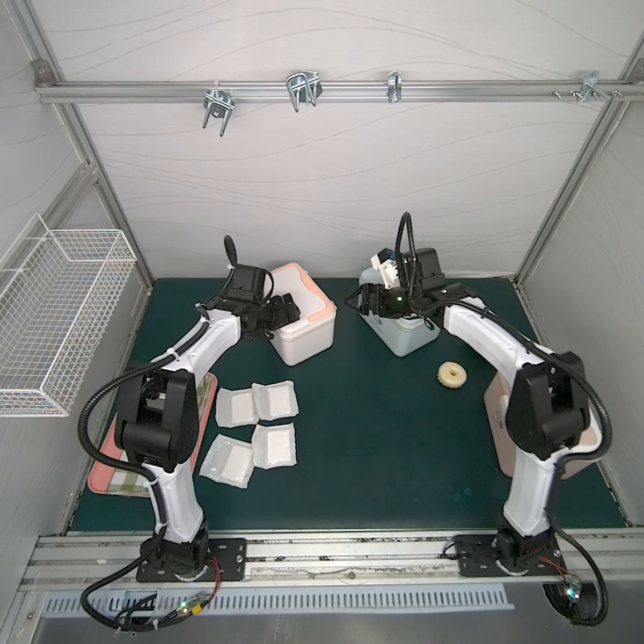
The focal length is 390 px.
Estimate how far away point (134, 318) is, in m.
1.20
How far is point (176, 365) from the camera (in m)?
0.53
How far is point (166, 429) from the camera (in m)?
0.51
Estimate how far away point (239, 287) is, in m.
0.75
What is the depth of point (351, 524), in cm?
79.4
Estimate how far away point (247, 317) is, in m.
0.70
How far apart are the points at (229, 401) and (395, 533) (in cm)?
47.0
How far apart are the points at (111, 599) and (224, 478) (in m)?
0.27
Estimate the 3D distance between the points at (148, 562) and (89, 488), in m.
0.21
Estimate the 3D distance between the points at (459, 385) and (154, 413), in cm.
73.5
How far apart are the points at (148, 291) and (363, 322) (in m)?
0.69
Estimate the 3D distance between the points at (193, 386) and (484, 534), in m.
0.65
